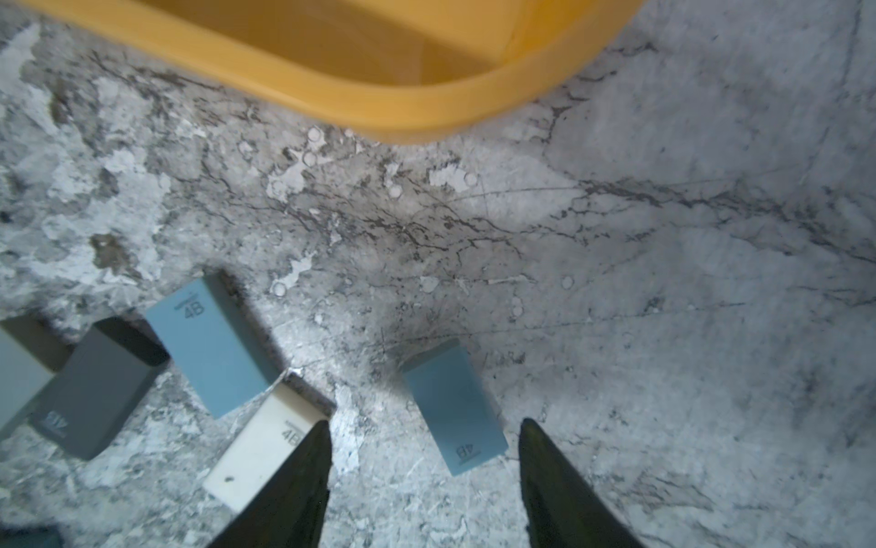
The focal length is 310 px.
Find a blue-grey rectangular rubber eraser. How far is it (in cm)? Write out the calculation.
Location: (439, 375)
Edge pixels: (428, 350), (483, 462)
Apparent span = sqrt((483 - 428)**2 + (462 - 350)**2) = 125 px
Real span ~ 4.6 cm
Distance = focal length * real span / apparent span = 310 * 4.6 / 125 = 11.4 cm
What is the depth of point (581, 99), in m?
0.11
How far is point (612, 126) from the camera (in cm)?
11.6
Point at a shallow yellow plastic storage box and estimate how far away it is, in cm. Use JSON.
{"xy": [397, 69], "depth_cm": 10.8}
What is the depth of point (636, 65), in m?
0.11
